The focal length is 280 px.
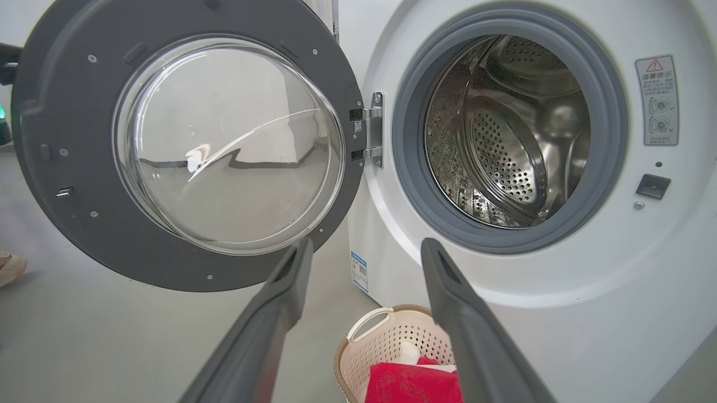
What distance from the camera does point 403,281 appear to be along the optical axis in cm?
59.1

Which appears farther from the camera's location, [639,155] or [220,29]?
[220,29]

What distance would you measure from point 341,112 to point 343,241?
1.920ft

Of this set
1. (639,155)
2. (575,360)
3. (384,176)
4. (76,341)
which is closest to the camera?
(639,155)

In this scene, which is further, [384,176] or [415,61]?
[384,176]

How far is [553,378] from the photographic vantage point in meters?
0.38

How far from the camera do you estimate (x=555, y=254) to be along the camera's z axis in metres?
0.35

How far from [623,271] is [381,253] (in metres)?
0.41

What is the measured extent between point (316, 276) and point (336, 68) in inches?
23.45

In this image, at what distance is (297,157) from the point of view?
465 mm

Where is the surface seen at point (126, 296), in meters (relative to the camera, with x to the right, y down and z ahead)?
(-0.660, 0.280, 0.778)

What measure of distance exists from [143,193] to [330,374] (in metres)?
0.47

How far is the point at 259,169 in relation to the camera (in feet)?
1.43

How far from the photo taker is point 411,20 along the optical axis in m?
0.41

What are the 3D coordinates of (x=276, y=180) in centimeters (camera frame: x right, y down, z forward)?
(-12.9, -3.3, 45.6)

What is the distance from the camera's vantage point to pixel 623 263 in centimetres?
29.2

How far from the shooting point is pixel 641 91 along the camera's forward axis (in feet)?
0.80
